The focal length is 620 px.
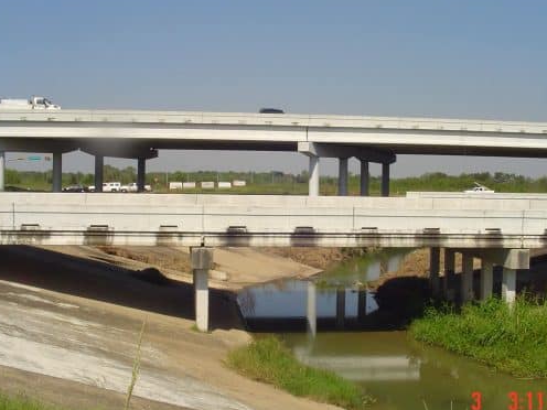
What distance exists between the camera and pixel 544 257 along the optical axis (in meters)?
39.7

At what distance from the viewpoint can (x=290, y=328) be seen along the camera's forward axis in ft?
103

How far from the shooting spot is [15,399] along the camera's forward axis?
34.8ft

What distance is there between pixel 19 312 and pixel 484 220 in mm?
19140

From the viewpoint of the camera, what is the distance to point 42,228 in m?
25.1

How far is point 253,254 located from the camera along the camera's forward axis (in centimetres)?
5914

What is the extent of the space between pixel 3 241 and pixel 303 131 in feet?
55.5

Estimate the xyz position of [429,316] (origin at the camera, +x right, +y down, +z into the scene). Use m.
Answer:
(7.54, 5.41, 29.89)

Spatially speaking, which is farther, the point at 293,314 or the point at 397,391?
the point at 293,314

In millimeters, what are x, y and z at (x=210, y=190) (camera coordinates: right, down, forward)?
(-7401, -1741, 72729)

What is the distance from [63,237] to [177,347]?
7092mm

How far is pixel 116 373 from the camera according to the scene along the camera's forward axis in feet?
55.9

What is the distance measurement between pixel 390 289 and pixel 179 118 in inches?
676

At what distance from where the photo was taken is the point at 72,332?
2061cm

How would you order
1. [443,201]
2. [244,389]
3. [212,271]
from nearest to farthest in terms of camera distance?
[244,389], [443,201], [212,271]

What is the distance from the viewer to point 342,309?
3680 centimetres

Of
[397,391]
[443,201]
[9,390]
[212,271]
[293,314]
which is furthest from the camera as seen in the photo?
[212,271]

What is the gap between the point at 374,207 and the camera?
26.6m

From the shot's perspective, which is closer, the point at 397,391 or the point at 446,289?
the point at 397,391

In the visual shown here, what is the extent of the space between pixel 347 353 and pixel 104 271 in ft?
47.9

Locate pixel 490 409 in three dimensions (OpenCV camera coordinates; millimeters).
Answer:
(7273, 6865, 20730)

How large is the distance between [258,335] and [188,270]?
1732 cm
